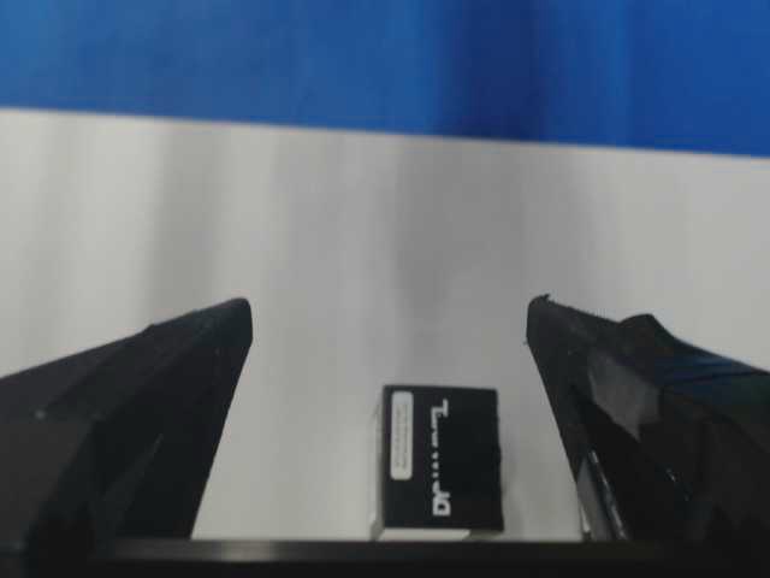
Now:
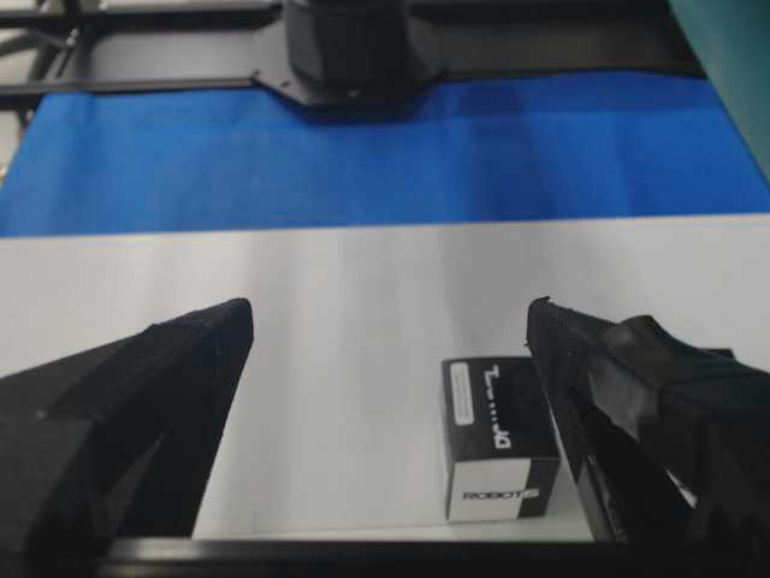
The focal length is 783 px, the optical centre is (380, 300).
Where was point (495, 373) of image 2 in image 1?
[443, 411]
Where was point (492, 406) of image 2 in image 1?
[435, 457]
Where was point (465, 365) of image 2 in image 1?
[409, 396]
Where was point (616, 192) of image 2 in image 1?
[614, 72]
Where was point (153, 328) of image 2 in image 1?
on the gripper
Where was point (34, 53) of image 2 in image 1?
out of view
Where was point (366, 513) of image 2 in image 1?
[282, 528]
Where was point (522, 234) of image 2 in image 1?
[498, 161]
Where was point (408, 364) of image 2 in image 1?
[345, 335]
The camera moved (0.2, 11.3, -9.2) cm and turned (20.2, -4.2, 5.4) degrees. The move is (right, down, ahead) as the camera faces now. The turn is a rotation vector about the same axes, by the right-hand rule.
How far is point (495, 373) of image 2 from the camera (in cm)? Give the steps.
Same point in image 1: (443, 411)
Lens distortion: small
Corrected for the turn = (443, 411) rotated by (-20.2, 4.2, -5.4) degrees = (539, 713)
Shift in y = 713 − 373 = 340 px
Pixels from centre = 713 − 300 = 413 px
Depth = (focal length × move down − pixels from centre × move ahead) ÷ shift = (783 × 11.3 − 413 × (-9.2)) ÷ 340 = (8847.9 − (-3799.6)) ÷ 340 = 12647.5 ÷ 340 = 37.2 cm
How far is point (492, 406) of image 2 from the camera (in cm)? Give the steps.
Same point in image 1: (435, 457)
Lens distortion: small
Corrected for the turn = (435, 457) rotated by (-20.2, 4.2, -5.4) degrees = (538, 773)
Shift in y = 773 − 406 = 367 px
Pixels from centre = 773 − 300 = 473 px
Depth = (focal length × move down − pixels from centre × move ahead) ÷ shift = (783 × 11.3 − 473 × (-9.2)) ÷ 367 = (8847.9 − (-4351.6)) ÷ 367 = 13199.5 ÷ 367 = 36.0 cm
